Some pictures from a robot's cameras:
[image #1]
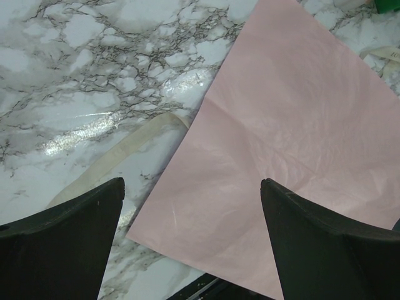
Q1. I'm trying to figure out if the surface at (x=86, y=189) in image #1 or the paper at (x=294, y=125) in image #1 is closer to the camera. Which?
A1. the surface at (x=86, y=189) in image #1

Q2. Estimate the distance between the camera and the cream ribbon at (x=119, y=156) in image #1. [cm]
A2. approx. 38.6 cm

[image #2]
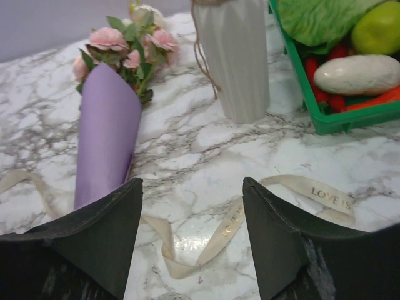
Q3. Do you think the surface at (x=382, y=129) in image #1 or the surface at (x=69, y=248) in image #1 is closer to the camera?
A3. the surface at (x=69, y=248) in image #1

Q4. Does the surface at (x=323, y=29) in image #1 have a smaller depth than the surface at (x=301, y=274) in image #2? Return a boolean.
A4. false

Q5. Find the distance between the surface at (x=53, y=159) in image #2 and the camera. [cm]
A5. approx. 50.6 cm

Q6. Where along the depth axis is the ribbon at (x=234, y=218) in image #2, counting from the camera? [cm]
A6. approx. 35.4 cm

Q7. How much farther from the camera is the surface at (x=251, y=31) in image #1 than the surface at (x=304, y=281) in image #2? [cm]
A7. 38.6 cm

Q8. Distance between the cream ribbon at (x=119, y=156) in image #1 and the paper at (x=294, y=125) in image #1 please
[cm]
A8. approx. 34.3 cm

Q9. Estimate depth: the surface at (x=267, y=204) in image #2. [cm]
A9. approx. 9.8 cm

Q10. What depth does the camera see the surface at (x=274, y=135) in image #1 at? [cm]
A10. approx. 48.3 cm

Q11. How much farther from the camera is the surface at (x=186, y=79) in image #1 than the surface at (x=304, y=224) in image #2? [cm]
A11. 33.8 cm

